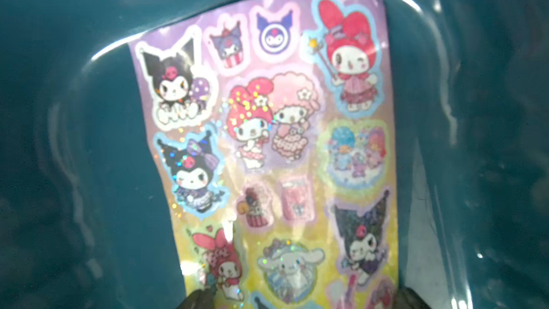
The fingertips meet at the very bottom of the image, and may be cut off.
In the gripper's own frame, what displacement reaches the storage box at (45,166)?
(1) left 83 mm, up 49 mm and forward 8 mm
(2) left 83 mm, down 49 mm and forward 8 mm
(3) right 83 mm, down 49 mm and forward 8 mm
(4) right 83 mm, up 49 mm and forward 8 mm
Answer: 1
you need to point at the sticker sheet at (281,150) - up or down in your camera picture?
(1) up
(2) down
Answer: 1
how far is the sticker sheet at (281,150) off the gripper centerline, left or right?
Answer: left 7 mm
